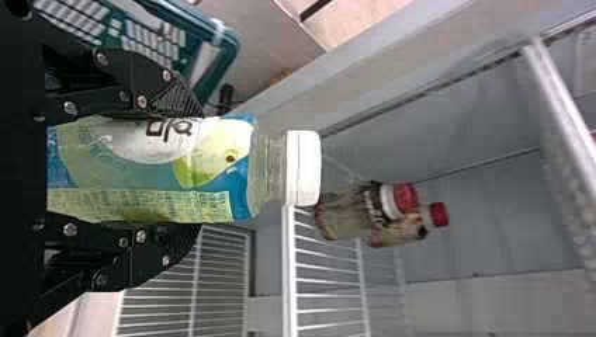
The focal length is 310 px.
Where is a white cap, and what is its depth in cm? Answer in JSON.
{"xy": [302, 150], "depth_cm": 15.8}
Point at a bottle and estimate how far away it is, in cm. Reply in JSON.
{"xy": [187, 170], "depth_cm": 14.1}
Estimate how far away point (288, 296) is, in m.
0.334
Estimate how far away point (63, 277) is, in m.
0.102
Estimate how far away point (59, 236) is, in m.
0.091
